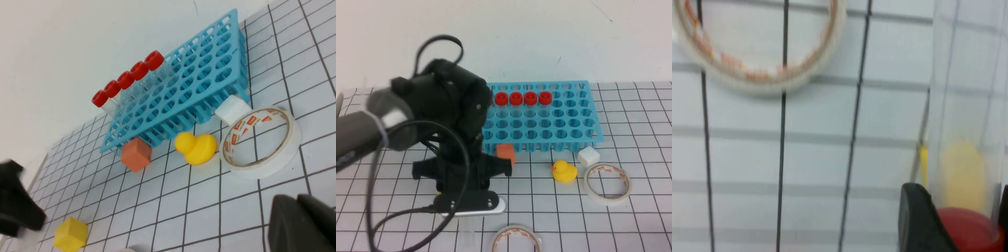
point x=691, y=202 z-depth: 226mm
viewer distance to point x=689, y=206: 227mm
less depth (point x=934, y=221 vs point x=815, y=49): point x=934, y=221
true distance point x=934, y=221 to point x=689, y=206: 195mm
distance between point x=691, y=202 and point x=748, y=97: 89mm
